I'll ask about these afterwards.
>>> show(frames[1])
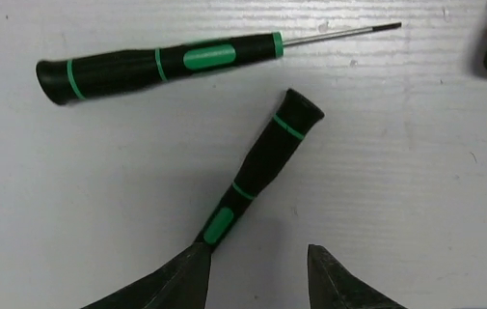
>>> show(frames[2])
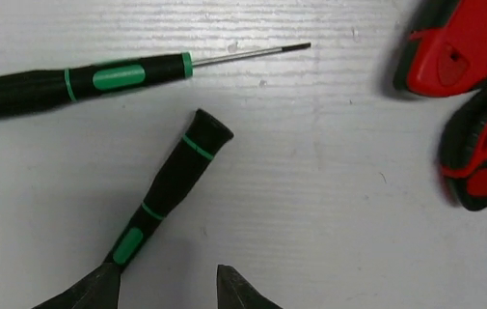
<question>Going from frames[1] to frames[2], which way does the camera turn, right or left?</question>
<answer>right</answer>
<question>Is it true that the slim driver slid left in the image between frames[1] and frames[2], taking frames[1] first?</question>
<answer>yes</answer>
